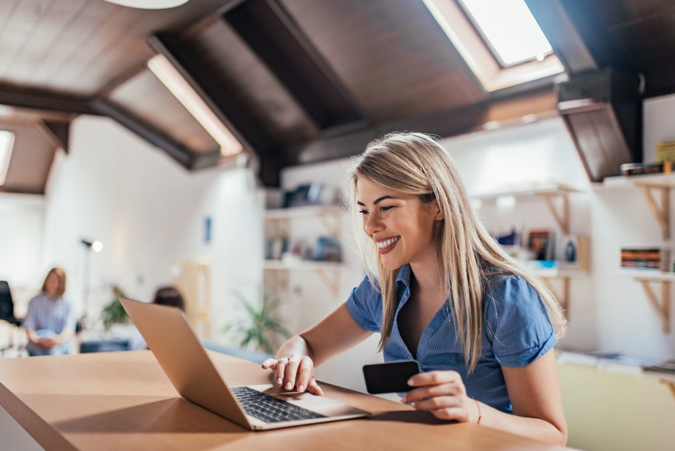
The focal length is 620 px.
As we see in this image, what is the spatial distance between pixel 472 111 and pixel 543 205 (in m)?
0.85

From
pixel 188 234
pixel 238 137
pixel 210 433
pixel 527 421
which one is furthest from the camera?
pixel 188 234

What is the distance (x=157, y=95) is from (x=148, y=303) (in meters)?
5.75

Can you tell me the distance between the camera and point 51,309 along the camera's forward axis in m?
5.31

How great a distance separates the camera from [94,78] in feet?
20.9

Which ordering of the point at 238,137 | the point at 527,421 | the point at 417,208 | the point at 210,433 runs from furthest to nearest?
1. the point at 238,137
2. the point at 417,208
3. the point at 527,421
4. the point at 210,433

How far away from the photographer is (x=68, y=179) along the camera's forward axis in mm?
9762

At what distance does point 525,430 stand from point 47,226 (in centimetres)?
1146

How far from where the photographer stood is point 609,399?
3.15 metres

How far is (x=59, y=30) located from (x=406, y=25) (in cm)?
289

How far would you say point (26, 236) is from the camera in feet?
38.1

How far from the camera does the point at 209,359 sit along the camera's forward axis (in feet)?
3.32

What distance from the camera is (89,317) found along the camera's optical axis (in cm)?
919

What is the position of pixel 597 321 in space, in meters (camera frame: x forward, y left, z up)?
(3.36, -1.41, -0.52)

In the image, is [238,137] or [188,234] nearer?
[238,137]

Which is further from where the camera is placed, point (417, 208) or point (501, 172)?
point (501, 172)

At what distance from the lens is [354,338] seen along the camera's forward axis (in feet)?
6.15

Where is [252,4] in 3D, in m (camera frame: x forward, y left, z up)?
(4.70, 0.65, 1.68)

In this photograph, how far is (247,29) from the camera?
16.0 ft

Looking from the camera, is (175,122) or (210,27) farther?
(175,122)

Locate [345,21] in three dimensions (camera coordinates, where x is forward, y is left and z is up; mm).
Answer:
(4125, -54, 1363)

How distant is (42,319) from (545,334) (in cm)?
495

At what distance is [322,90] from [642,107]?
8.60 feet
